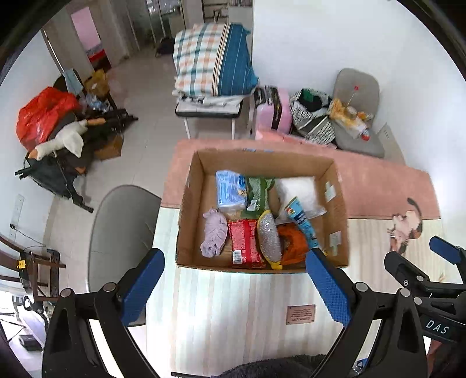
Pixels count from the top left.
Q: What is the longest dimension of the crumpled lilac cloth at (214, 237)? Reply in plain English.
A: Based on the photo, the length of the crumpled lilac cloth at (214, 237) is estimated at 10.8 cm.
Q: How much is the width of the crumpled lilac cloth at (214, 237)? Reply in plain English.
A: Side to side, the width of the crumpled lilac cloth at (214, 237) is about 5.2 cm.
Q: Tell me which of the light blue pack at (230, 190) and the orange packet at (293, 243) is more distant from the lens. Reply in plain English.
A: Of the pair the light blue pack at (230, 190) and the orange packet at (293, 243), the one farther out is the light blue pack.
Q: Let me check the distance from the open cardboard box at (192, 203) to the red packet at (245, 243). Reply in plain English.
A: From the open cardboard box at (192, 203) to the red packet at (245, 243) it is 14.6 cm.
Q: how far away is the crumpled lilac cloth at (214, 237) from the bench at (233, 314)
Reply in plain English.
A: The estimated distance from the crumpled lilac cloth at (214, 237) to the bench at (233, 314) is 19.5 cm.
